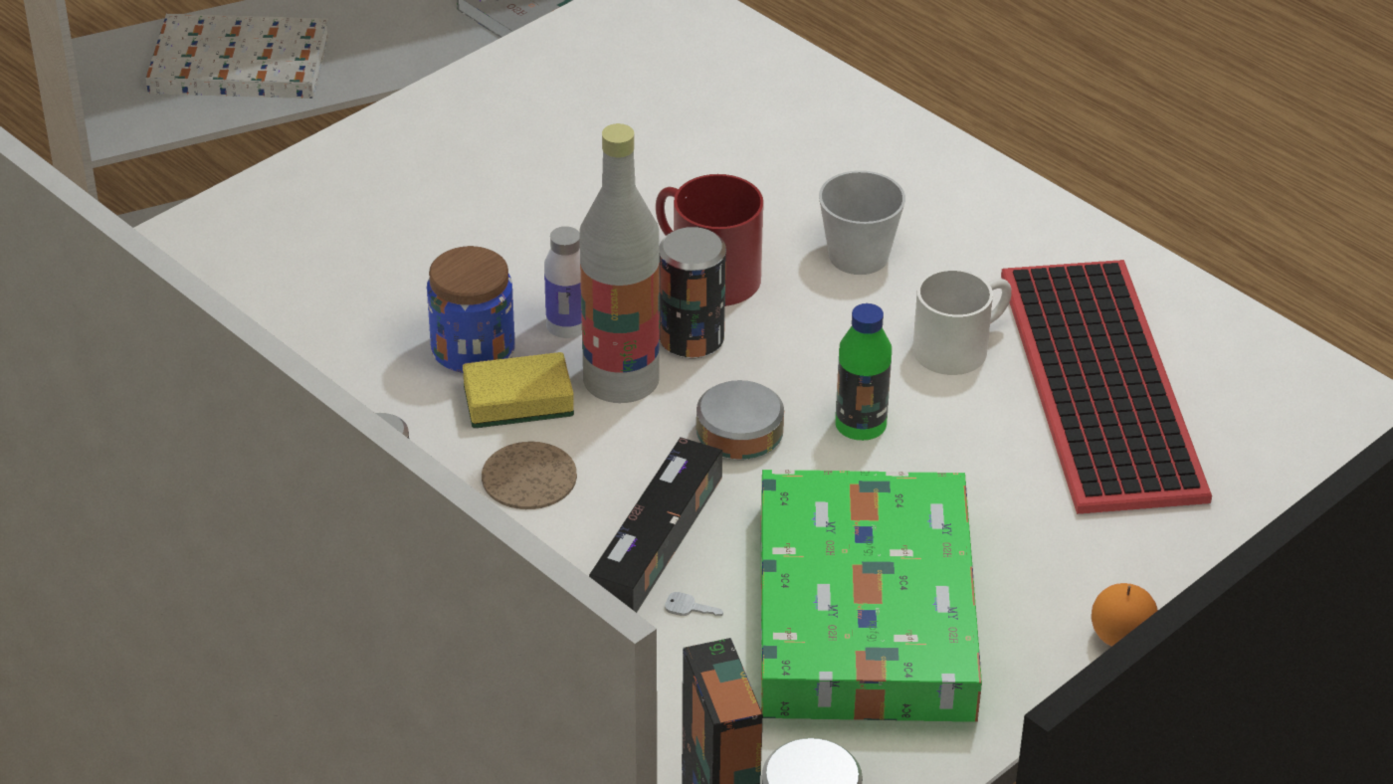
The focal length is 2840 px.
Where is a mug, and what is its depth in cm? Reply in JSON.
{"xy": [955, 319], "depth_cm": 278.2}
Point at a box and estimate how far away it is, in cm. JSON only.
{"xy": [659, 521], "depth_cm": 261.3}
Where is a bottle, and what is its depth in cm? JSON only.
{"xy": [864, 375], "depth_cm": 270.1}
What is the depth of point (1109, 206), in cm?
415.5
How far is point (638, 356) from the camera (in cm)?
275.9
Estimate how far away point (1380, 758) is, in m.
2.324
